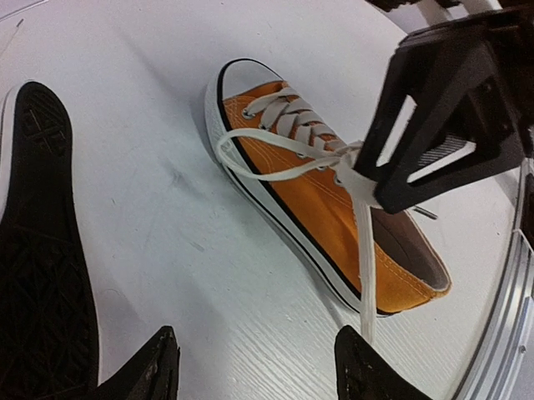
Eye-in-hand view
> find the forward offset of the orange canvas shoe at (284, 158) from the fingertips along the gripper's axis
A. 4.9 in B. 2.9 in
A
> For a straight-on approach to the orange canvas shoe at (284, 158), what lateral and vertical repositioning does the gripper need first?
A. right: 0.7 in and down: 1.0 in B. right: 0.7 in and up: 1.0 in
B
